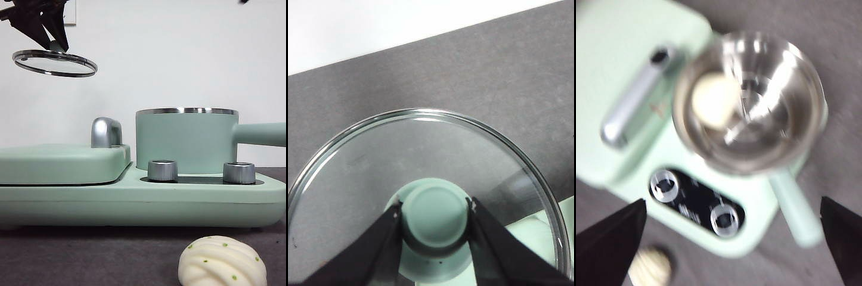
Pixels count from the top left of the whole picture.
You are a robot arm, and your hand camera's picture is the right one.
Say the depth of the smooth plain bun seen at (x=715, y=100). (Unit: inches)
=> 11.5
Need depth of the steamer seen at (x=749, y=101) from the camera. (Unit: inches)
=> 12.2
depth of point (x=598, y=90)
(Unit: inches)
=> 13.2
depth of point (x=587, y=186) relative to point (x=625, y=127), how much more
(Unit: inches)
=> 4.3
